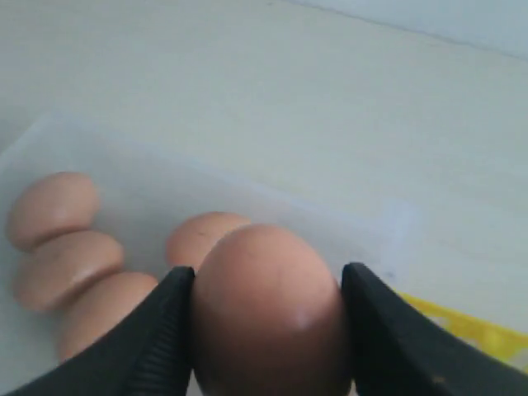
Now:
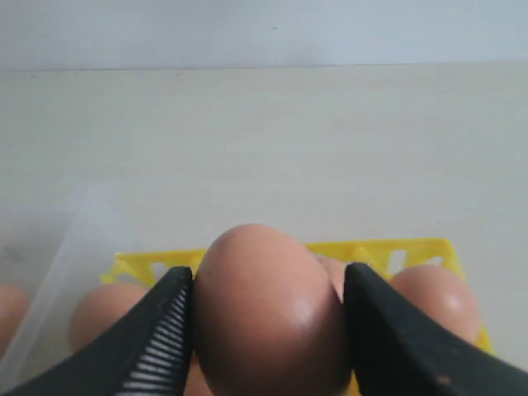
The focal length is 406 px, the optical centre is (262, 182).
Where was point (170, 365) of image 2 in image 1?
on the gripper
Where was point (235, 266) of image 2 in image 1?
moved
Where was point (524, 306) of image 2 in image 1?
out of view
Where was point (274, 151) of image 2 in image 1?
out of view
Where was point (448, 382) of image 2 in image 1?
on the gripper
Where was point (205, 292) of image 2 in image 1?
on the gripper
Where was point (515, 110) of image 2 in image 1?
out of view
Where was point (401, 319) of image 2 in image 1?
on the gripper
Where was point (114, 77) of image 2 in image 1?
[350, 33]
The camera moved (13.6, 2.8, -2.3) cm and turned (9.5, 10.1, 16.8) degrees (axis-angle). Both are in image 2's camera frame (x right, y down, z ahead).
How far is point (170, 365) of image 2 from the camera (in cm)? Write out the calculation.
Same point in image 1: it moves with the camera, so can't triangulate
Depth by eye ~ 9.4 cm
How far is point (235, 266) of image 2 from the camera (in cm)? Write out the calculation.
Same point in image 1: it moved, so can't triangulate
Depth by eye ~ 10.0 cm
